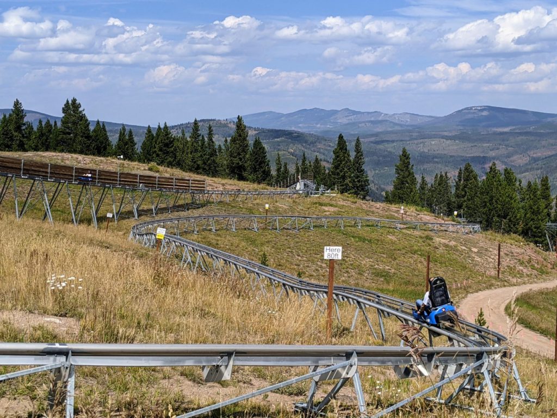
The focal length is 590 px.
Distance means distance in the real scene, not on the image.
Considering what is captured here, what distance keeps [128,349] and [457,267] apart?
1723 inches

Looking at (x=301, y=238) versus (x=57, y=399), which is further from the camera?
(x=301, y=238)

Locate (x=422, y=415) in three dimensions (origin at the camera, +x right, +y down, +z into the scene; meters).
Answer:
(1.26, 1.80, 5.13)

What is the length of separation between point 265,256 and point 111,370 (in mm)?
23034

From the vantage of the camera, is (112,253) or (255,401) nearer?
(255,401)

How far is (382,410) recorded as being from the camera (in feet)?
16.7

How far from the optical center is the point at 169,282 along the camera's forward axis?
11.3m

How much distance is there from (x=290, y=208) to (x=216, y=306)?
4760 cm

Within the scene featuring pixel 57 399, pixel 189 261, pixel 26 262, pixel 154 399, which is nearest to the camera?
pixel 57 399

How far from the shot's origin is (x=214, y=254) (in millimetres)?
19312

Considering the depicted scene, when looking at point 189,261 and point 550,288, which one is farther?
point 550,288

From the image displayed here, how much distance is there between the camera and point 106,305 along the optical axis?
8.04m

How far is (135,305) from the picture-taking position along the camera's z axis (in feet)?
27.6

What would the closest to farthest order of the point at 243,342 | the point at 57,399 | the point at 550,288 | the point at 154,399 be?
the point at 57,399, the point at 154,399, the point at 243,342, the point at 550,288

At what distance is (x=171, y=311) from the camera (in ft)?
29.3

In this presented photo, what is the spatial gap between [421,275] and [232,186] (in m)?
32.6

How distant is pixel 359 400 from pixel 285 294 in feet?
40.0

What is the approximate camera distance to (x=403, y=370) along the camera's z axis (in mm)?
5555

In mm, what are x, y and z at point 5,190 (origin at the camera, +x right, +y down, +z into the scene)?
(-19048, -1270, 40938)

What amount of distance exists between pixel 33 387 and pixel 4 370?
0.40 meters

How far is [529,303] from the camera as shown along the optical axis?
3638 cm

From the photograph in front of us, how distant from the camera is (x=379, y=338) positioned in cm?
1178

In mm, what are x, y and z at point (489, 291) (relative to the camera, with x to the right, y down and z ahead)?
(13974, 5449, 38844)
